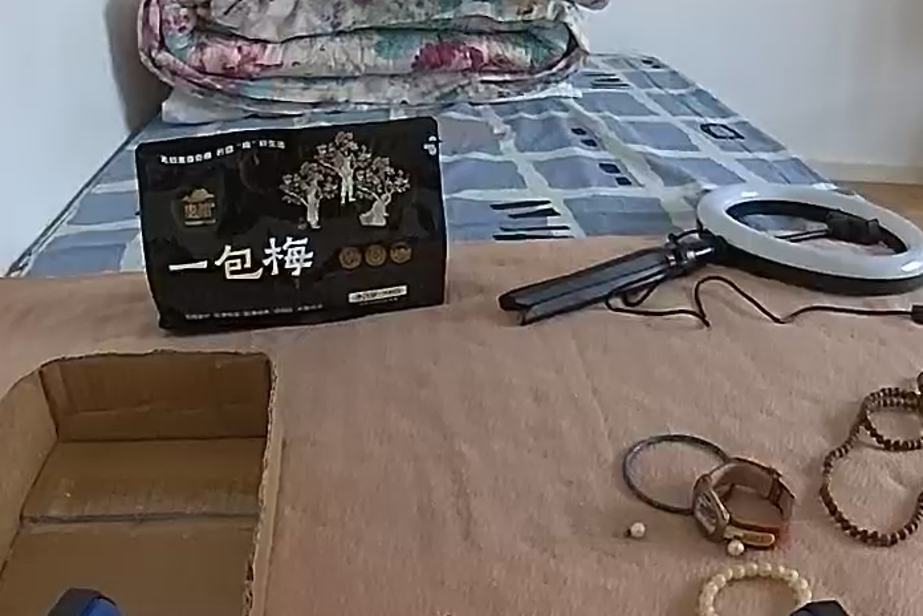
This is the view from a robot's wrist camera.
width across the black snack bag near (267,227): 15.1 centimeters
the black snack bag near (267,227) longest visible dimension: 23.6 centimeters
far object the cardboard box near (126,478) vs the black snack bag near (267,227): The black snack bag
